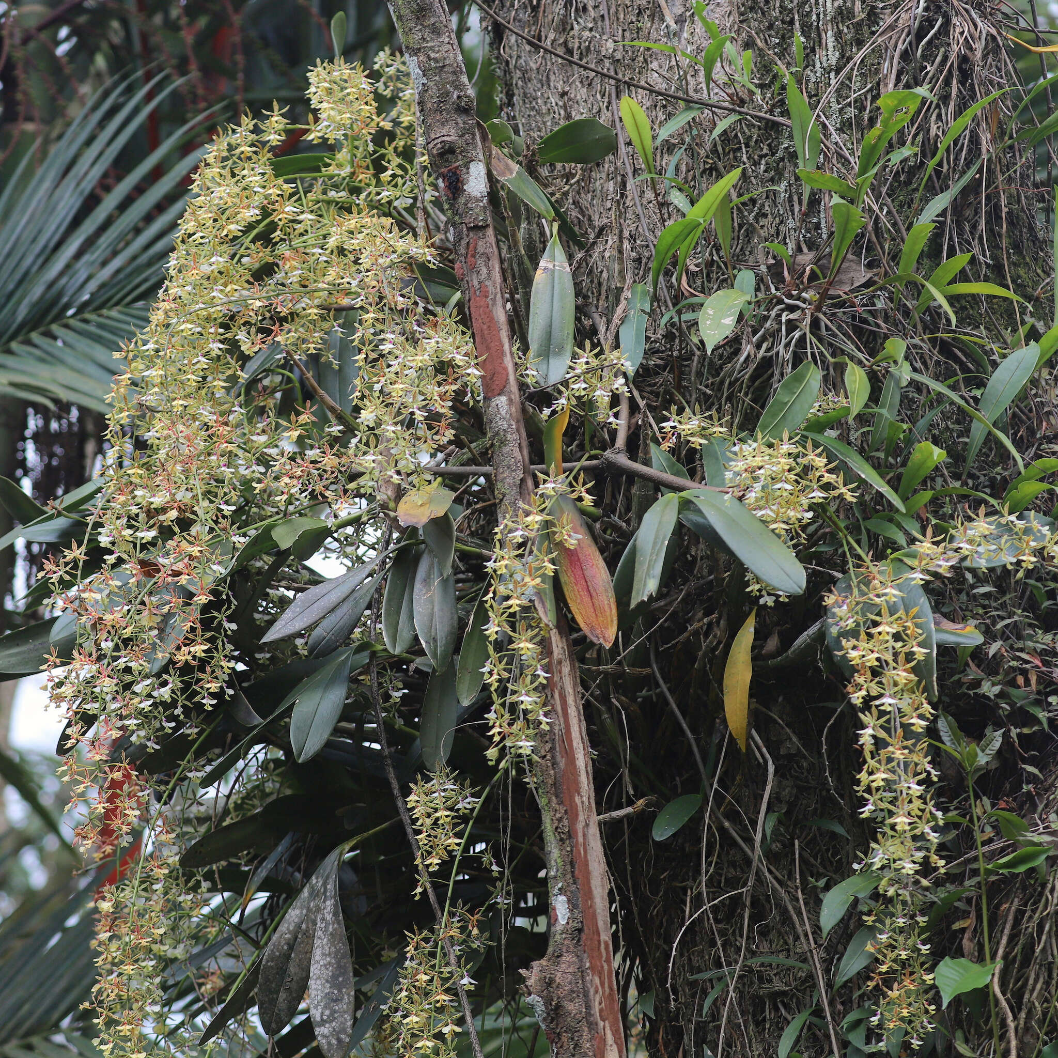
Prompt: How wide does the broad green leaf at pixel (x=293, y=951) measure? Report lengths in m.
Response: 0.04

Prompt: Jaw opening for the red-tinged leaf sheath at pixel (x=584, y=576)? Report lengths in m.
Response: 0.04

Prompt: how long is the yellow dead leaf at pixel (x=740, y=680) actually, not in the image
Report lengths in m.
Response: 0.13

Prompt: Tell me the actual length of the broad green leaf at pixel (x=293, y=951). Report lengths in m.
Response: 0.19

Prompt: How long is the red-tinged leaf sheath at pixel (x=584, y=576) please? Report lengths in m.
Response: 0.14

